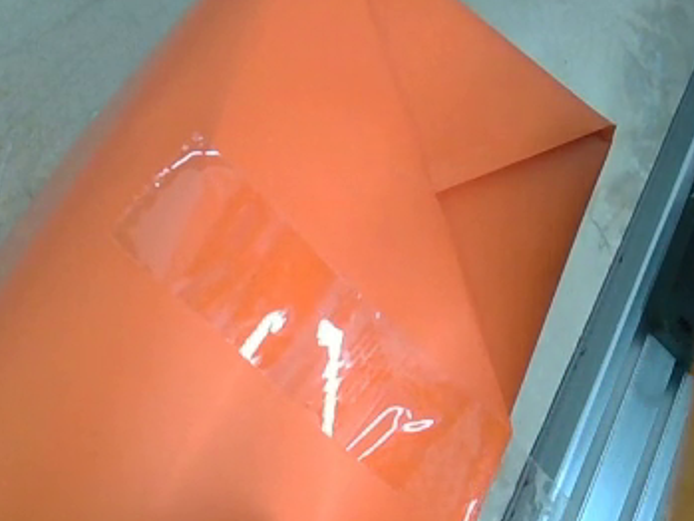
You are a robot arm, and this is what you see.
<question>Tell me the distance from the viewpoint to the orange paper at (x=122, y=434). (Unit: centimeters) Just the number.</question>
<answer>8.2</answer>
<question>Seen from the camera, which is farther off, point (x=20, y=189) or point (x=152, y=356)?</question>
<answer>point (x=20, y=189)</answer>
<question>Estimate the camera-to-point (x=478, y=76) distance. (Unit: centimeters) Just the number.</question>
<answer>12.2</answer>
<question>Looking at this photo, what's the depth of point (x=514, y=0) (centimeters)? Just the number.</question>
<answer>37.4</answer>
